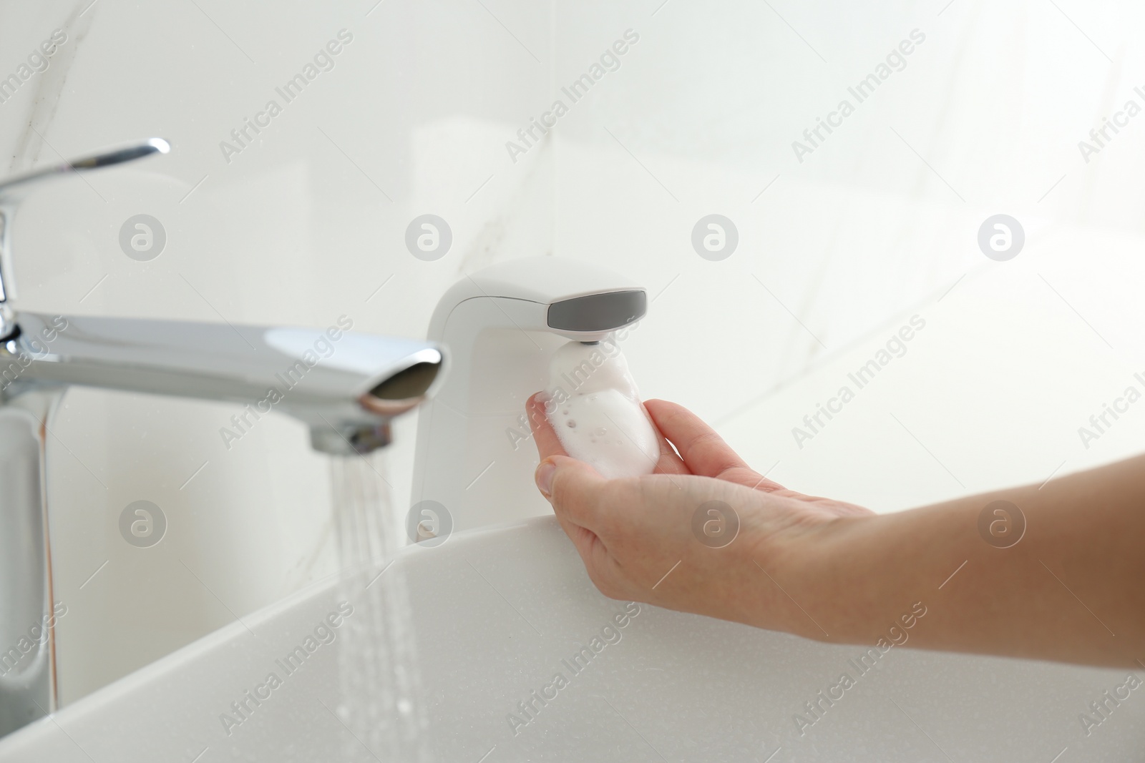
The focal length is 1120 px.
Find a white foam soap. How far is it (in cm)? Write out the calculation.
Position in the image: (600, 411)
Edges: (564, 345), (635, 476)
Size in pixels = sqrt((635 - 564)**2 + (476 - 345)**2) = 149 px
Real size ~ 7.3 cm
Distance = focal length * real size / size in pixels = 1120 * 7.3 / 149 = 54.9 cm
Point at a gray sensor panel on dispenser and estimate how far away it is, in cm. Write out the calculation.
Position in the image: (598, 311)
Edges: (549, 318), (647, 303)
Size in pixels = sqrt((647 - 549)**2 + (318 - 303)**2) = 99 px
Real size ~ 4.6 cm
Distance = focal length * real size / size in pixels = 1120 * 4.6 / 99 = 52.0 cm
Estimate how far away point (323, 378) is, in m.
0.291
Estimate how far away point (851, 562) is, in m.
0.437
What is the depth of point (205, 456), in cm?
57.9
